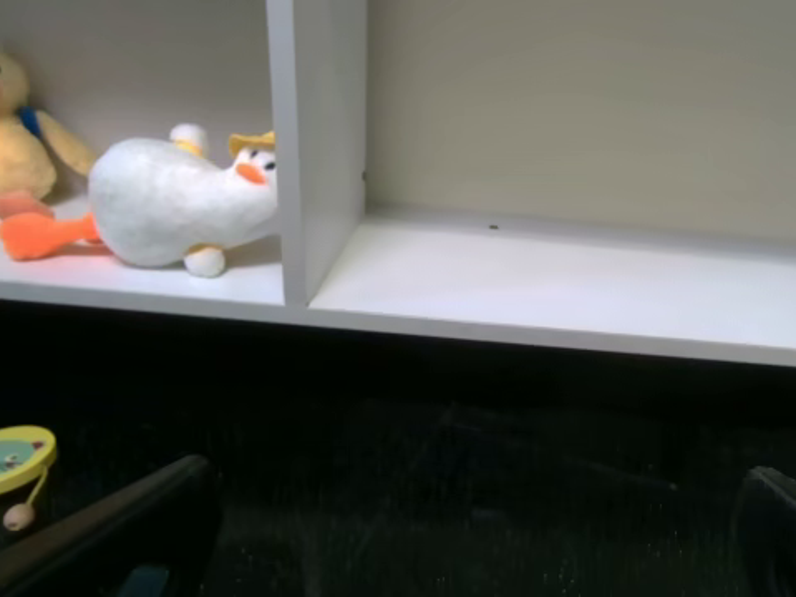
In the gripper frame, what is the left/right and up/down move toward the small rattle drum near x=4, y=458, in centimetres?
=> left: 25 cm; down: 13 cm
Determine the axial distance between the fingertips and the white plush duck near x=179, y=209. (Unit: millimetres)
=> approximately 215 mm
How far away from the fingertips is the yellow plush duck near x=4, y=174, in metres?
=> approximately 0.43 m
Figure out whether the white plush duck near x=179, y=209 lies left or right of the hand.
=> left
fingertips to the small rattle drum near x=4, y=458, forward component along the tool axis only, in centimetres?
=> approximately 13 cm
